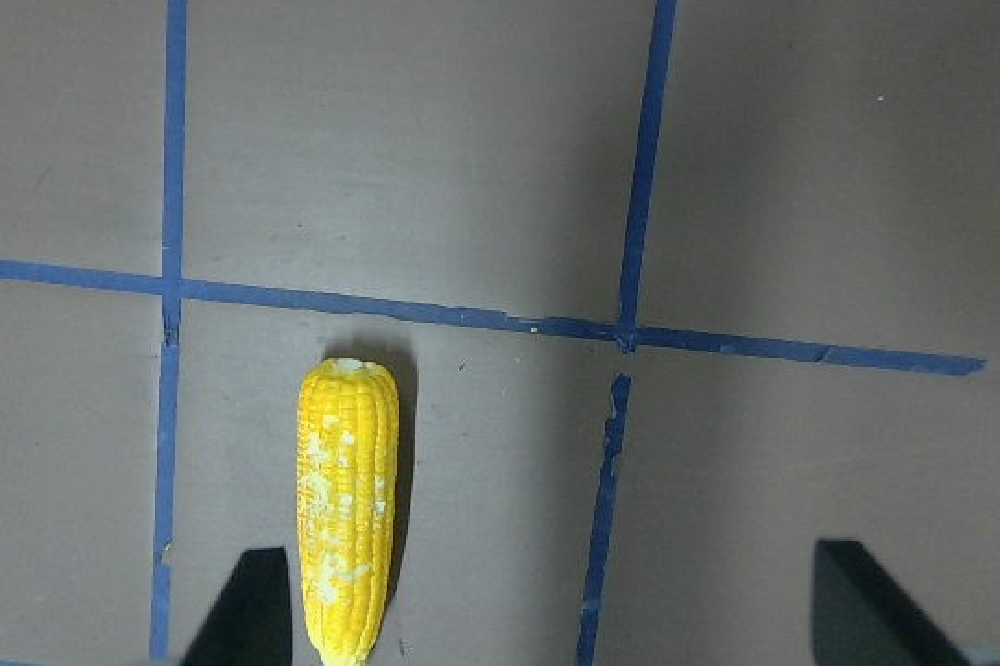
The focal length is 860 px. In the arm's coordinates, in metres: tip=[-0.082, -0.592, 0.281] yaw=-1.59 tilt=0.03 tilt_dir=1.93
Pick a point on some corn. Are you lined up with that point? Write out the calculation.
Corn: at (347, 419)
Going straight down, the gripper lands at: (522, 299)
Offset right in the picture ≈ -0.085 m
Offset up in the picture ≈ -0.049 m
Picture right, in the arm's axes = (cos(yaw), sin(yaw)) = (cos(-1.59), sin(-1.59)) = (-0.019, -1.000)
Picture up, in the arm's axes = (-sin(yaw), cos(yaw)) = (1.000, -0.019)
Move = offset right * picture right + offset up * picture up = -0.085 * (-0.019, -1.000) + (-0.049) * (1.000, -0.019) = (-0.047, 0.086) m
New position = tip + move = (-0.082, -0.592) + (-0.047, 0.086) = (-0.129, -0.506) m
Distance to move = sqrt((-0.047)^2 + 0.086^2) = 0.098 m
Lined up (within 0.02 m)? 0.098 >= 0.02, so no
